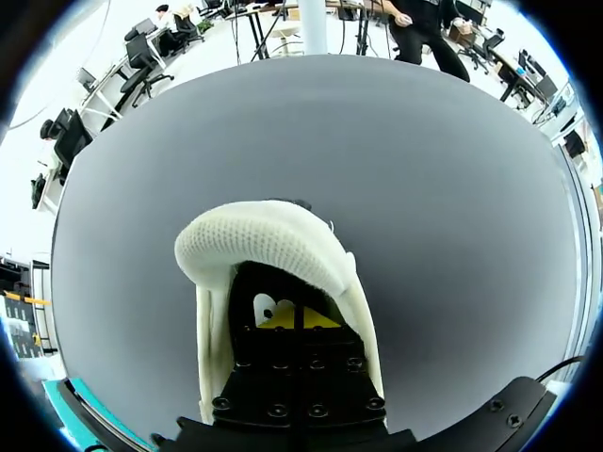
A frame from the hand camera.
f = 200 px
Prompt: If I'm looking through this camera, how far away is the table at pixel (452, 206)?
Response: 6.1 inches.

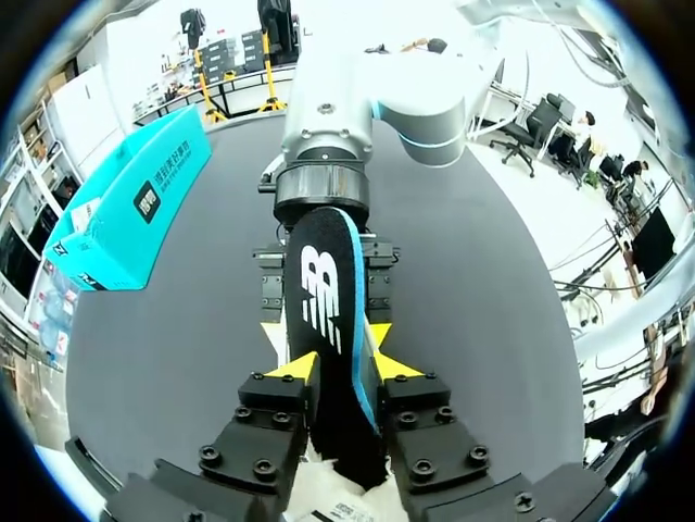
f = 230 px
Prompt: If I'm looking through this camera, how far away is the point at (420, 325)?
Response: 9.9 inches.

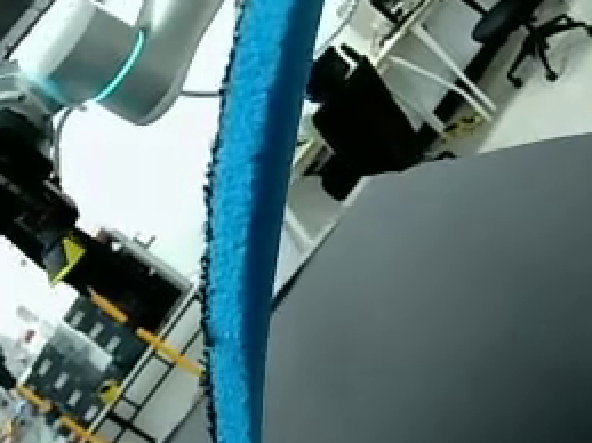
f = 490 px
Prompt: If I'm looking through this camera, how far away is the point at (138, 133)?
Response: 118.5 inches.

